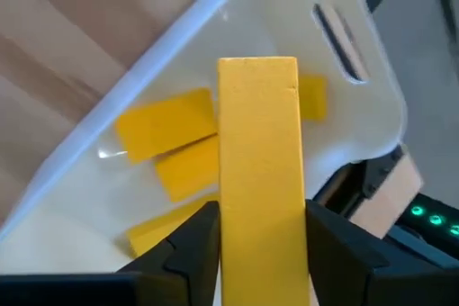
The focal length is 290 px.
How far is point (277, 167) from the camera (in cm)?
9.6
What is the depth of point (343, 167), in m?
0.287
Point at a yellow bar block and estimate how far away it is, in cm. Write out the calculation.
Position in the image: (263, 235)
Opposite edges: (220, 190), (302, 187)
Apparent size = √((302 - 220)² + (190 - 187)²) = 82 px
Physical size ≈ 2.7 cm
Depth = focal length × physical size / apparent size = 290 × 2.7 / 82 = 9.5 cm
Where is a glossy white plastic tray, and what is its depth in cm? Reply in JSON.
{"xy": [94, 194], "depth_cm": 19.2}
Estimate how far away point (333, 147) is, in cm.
21.3
